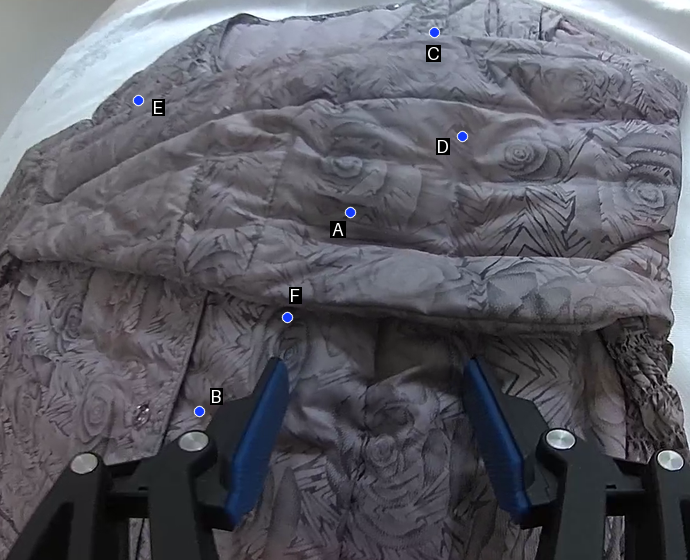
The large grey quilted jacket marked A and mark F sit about 4.7 cm from each other.
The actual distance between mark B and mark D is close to 15.3 cm.
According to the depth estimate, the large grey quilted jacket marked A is 14.7 cm from the camera.
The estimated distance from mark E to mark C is 24.4 cm.
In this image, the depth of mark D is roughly 14.8 cm.
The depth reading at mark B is 14.1 cm.
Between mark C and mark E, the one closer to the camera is mark C.
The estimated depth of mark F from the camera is 14.9 cm.
